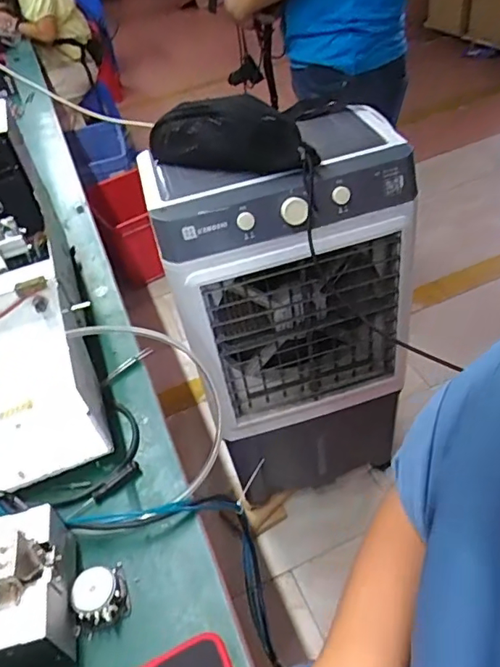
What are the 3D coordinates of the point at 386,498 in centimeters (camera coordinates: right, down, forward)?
(12.0, 14.5, 46.1)

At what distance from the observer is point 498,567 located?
0.292 metres

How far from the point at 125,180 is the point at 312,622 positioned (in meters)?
1.696

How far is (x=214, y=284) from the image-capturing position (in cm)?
81.9

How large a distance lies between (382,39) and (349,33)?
0.244ft

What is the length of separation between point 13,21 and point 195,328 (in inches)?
81.00

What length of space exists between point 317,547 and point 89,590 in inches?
32.66

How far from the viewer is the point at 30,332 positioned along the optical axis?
0.692m

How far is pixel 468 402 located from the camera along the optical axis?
0.331 meters

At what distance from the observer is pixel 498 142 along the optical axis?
2203mm

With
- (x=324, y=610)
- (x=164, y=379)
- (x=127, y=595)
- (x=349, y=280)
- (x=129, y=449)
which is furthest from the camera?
(x=164, y=379)

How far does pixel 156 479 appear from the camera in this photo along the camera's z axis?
0.604 meters

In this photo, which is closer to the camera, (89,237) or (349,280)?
(349,280)

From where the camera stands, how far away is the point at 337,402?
1.052 metres

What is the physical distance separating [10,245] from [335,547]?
0.961 m

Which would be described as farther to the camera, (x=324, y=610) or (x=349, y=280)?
(x=324, y=610)

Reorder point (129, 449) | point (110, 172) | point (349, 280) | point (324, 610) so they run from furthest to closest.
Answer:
point (110, 172), point (324, 610), point (349, 280), point (129, 449)

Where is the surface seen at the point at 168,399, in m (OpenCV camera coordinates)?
(-0.234, 0.190, 1.504)

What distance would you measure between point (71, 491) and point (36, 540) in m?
0.129

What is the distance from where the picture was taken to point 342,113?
2.976ft

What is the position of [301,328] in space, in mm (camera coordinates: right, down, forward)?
(90, -10, 930)

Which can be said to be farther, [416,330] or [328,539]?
[416,330]

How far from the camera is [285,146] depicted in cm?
78.1
